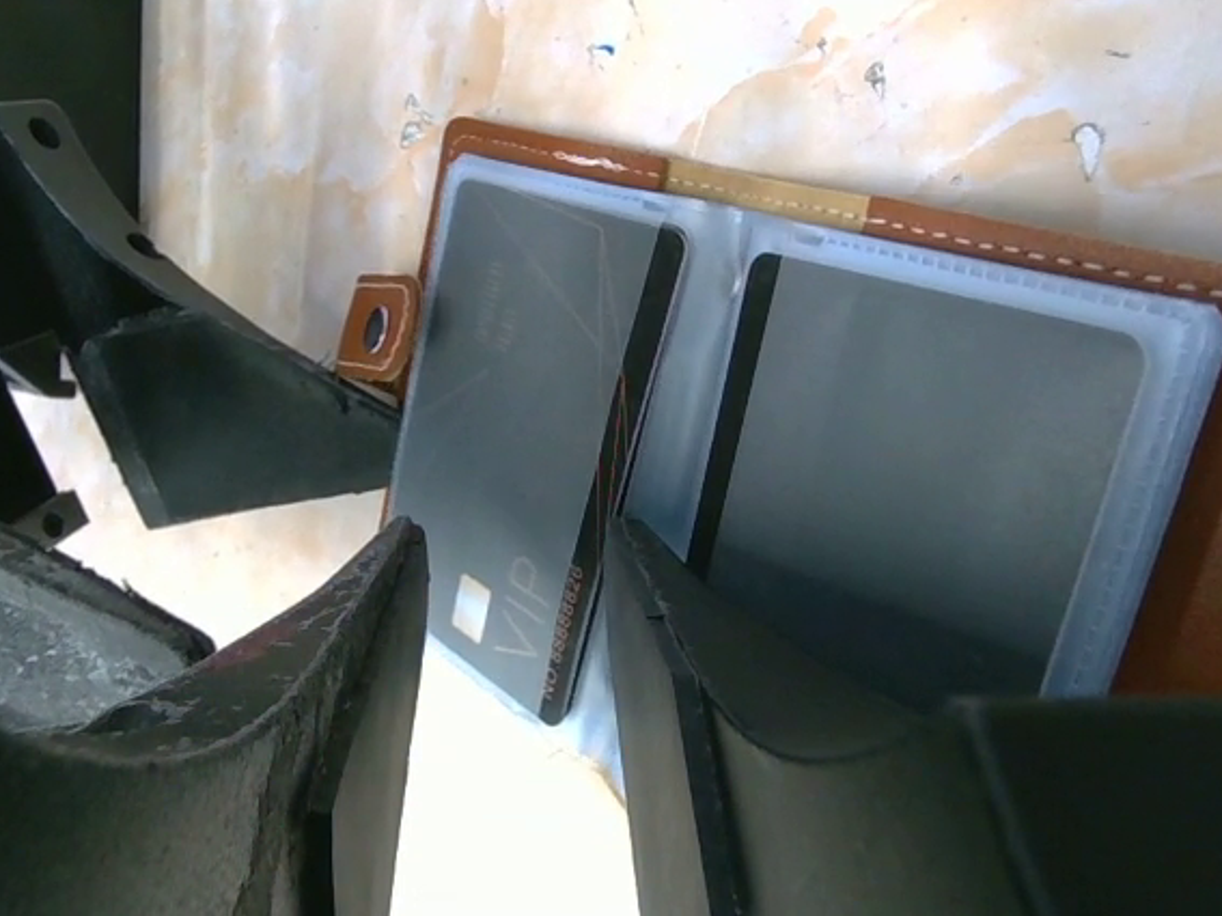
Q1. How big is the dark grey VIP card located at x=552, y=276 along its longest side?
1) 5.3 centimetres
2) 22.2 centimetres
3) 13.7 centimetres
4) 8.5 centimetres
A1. 4) 8.5 centimetres

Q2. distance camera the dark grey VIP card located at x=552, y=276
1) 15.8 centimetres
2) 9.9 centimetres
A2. 1) 15.8 centimetres

